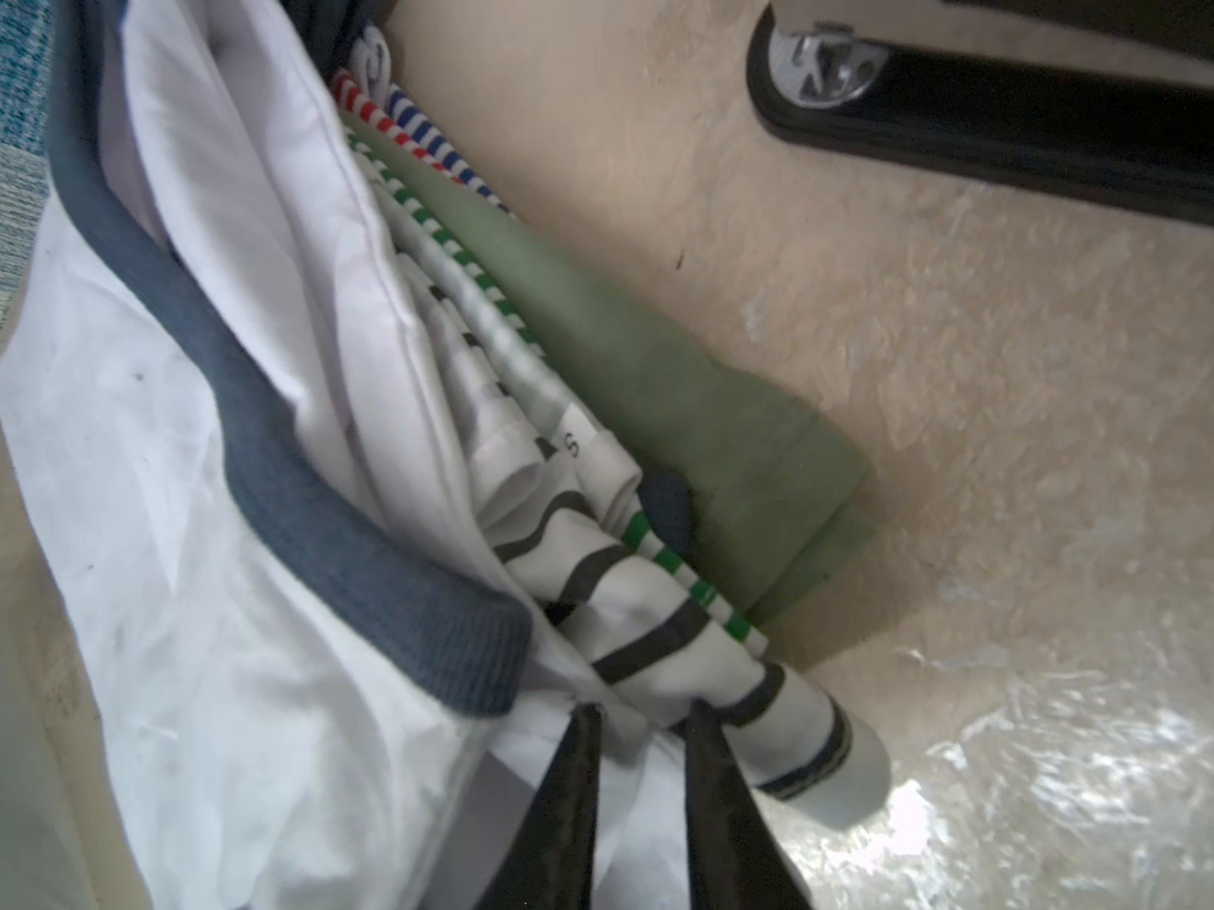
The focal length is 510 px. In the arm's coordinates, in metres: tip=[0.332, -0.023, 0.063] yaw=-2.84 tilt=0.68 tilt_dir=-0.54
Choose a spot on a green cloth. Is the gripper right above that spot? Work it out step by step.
Green cloth: pixel (773, 469)
Going straight down, the gripper lands at: (731, 657)
Error right in the image: about 0.018 m
Error up in the image: about 0.047 m
Image right, in the arm's axes = (cos(yaw), sin(yaw)) = (cos(-2.84), sin(-2.84)) = (-0.955, -0.297)
Image up, in the arm's axes = (-sin(yaw), cos(yaw)) = (0.297, -0.955)
Move = error right * image right + error up * image up = 0.018 * (-0.955, -0.297) + 0.047 * (0.297, -0.955) = (-0.003, -0.050) m
Goal = tip + move = (0.332, -0.023) + (-0.003, -0.050) = (0.329, -0.073) m
Distance to move = sqrt((-0.003)^2 + (-0.050)^2) = 0.050 m
Lined up (within 0.02 m)? 0.050 >= 0.02, so no
